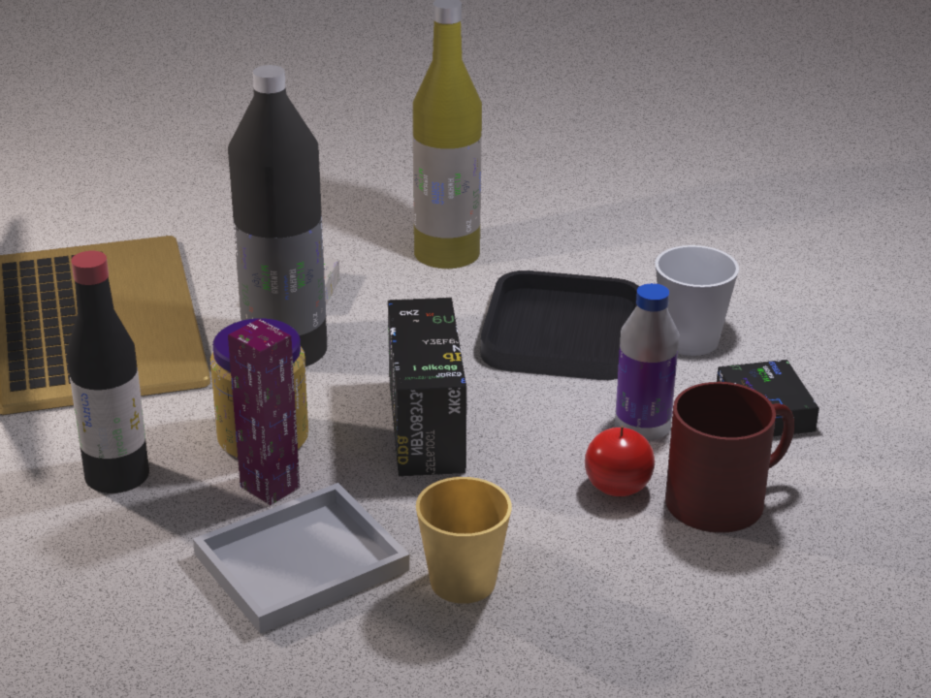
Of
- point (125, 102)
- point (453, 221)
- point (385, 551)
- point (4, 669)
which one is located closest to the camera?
point (4, 669)

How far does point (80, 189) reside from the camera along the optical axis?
6.756 feet

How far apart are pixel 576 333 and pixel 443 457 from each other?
11.10 inches

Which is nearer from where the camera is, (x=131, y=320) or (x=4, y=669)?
(x=4, y=669)

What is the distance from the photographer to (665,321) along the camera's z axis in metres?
1.57

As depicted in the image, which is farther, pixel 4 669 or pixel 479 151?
pixel 479 151

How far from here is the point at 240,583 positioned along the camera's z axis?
1439 mm

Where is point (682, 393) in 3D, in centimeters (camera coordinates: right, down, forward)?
(19.5, 4.0, 151.0)

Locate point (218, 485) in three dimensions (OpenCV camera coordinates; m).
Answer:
(-0.229, 0.126, 1.560)

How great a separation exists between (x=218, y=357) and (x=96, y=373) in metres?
0.12

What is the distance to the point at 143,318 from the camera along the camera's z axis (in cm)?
178.4

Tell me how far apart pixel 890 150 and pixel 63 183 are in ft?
3.44

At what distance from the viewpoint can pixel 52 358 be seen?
5.629 feet

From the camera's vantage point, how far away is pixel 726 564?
1469 millimetres

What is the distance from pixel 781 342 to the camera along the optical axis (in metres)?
1.77

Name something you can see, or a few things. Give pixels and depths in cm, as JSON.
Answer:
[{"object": "cup", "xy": [463, 555], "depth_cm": 138.4}]

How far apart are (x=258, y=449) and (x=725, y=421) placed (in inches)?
16.83

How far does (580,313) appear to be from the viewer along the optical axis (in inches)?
71.49
